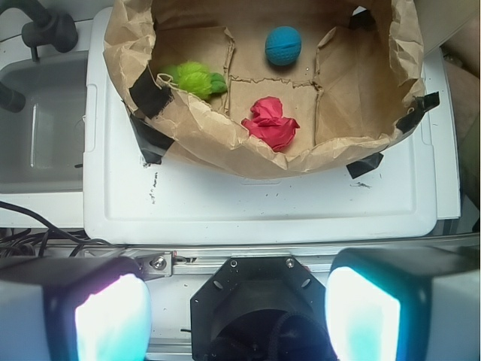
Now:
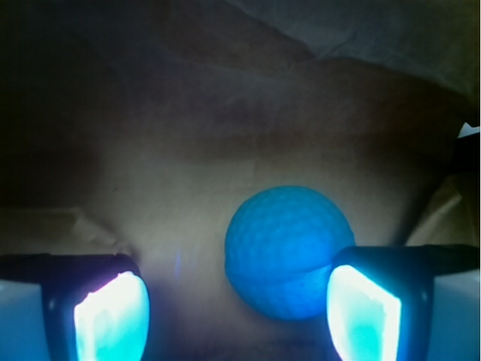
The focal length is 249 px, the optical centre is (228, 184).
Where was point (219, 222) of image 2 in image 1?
[262, 41]
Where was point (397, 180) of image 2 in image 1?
[326, 31]
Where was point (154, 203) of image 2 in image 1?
[241, 33]
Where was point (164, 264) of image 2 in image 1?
[244, 52]
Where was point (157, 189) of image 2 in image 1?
[242, 29]
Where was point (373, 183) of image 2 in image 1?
[316, 32]
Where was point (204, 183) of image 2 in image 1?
[257, 28]
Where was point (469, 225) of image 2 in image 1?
[353, 48]
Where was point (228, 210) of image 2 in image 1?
[265, 37]
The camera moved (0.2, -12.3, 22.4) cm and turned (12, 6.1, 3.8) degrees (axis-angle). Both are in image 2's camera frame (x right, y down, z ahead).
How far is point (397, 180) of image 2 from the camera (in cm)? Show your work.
Match in image 1: (326, 31)
Lens distortion: too large to triangulate
Depth: about 10.2 cm
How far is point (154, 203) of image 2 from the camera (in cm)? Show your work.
Match in image 1: (241, 33)
Lens distortion: small
Corrected for the turn = (241, 33) rotated by (-12, -6.1, -3.8) degrees = (207, 97)
Parallax in y = 97 - 203 = -106 px
Pixels from centre = 97 - 184 = -87 px
Depth = (focal length * move down - pixels from centre * move ahead) / parallax = (249 * (-12.3) - (-87) * 22.4) / (-106) = (-3062.7 - (-1948.8)) / (-106) = -1113.9 / (-106) = 10.5 cm
